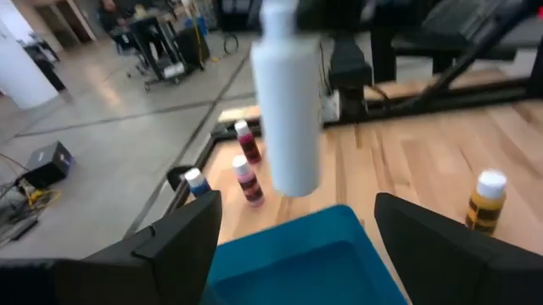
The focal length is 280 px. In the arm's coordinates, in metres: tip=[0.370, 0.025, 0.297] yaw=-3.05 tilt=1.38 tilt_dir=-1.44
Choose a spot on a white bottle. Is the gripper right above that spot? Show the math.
White bottle: pixel (288, 97)
Spot straight below the gripper: below the picture
Gap right in the picture: about 0.001 m
Gap up in the picture: about 0.111 m
Picture right, in the arm's axes = (cos(yaw), sin(yaw)) = (cos(-3.05), sin(-3.05)) = (-0.996, -0.091)
Picture up, in the arm's axes = (-sin(yaw), cos(yaw)) = (0.091, -0.996)
Move = gap right * picture right + gap up * picture up = 0.001 * (-0.996, -0.091) + 0.111 * (0.091, -0.996) = (0.009, -0.111) m
Target = tip + move = (0.370, 0.025) + (0.009, -0.111) = (0.379, -0.086) m
Distance to move = sqrt(0.009^2 + (-0.111)^2) = 0.111 m
Lined up (within 0.02 m)? 0.111 >= 0.02, so no
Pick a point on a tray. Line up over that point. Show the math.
Tray: pixel (297, 257)
Spot straight below the gripper: below the picture
Gap right in the picture: about -0.042 m
Gap up in the picture: about 0.191 m
Picture right, in the arm's axes = (cos(yaw), sin(yaw)) = (cos(-3.05), sin(-3.05)) = (-0.996, -0.091)
Picture up, in the arm's axes = (-sin(yaw), cos(yaw)) = (0.091, -0.996)
Move = gap right * picture right + gap up * picture up = -0.042 * (-0.996, -0.091) + 0.191 * (0.091, -0.996) = (0.059, -0.186) m
Target = tip + move = (0.370, 0.025) + (0.059, -0.186) = (0.429, -0.161) m
Distance to move = sqrt(0.059^2 + (-0.186)^2) = 0.195 m
Lined up already (within 0.02 m)? 0.195 >= 0.02, so no
